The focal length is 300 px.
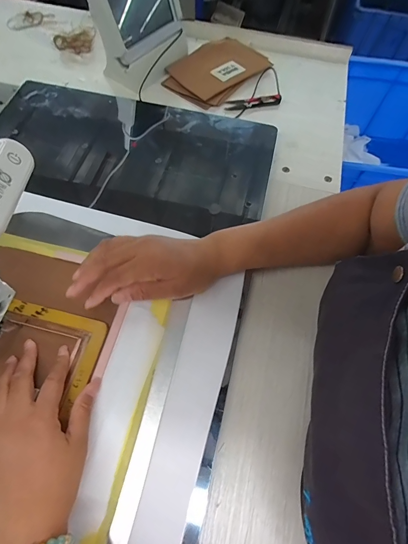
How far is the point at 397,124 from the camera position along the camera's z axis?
793 mm

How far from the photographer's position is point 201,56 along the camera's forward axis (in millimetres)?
592

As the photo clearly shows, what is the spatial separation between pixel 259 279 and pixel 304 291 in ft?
0.20

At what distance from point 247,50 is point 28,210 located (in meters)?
0.53

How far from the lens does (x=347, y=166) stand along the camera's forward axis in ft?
1.82

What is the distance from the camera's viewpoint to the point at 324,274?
40.4 cm

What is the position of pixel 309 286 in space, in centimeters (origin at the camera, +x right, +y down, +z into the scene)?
(14.0, 1.9, 39.4)

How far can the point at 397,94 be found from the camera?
729mm

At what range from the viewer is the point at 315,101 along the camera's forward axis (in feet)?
1.78

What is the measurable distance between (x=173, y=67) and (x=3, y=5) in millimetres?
442

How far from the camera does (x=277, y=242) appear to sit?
1.130 ft

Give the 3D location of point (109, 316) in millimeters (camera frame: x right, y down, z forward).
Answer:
(-112, 53, 349)

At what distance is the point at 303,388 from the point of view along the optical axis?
335 millimetres

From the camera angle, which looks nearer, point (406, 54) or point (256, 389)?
point (256, 389)

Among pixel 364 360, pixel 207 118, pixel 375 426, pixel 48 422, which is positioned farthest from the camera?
pixel 207 118

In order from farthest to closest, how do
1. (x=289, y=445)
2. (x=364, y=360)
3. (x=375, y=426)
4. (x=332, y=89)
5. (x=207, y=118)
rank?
1. (x=332, y=89)
2. (x=207, y=118)
3. (x=289, y=445)
4. (x=364, y=360)
5. (x=375, y=426)

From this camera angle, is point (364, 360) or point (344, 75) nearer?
point (364, 360)

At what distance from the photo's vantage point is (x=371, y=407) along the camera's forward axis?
0.589 ft

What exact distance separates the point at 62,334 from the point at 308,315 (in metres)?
0.30

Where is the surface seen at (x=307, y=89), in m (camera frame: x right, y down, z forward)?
(0.194, -0.342, 0.554)

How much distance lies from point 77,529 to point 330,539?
0.21 metres

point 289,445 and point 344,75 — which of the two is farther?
point 344,75

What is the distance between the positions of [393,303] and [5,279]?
1.401ft
